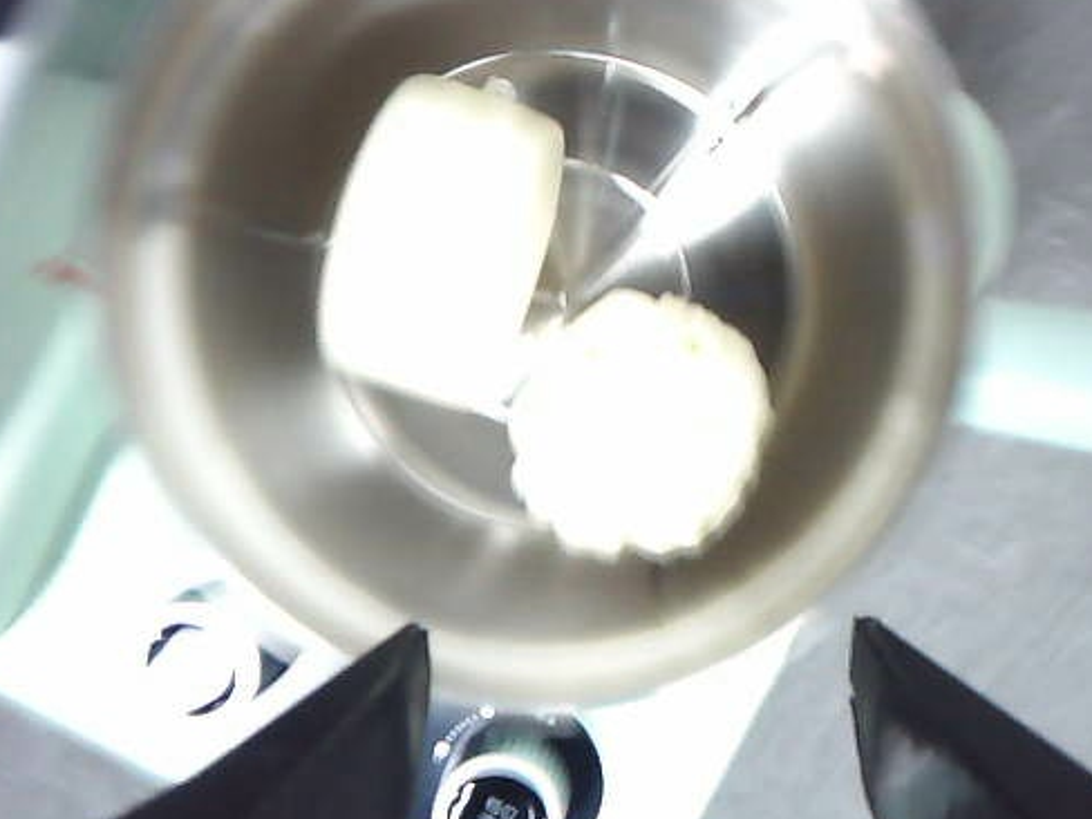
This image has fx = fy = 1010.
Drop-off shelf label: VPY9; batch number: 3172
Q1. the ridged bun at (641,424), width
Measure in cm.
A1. 5.0

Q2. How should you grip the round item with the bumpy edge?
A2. Gently, without squashing it

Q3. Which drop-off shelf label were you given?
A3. The drop-off shelf label is VPY9.

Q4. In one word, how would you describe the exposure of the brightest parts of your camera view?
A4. Overexposed

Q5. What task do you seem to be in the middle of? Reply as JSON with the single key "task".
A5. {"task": "placing food into or taking it out of a metal pot"}

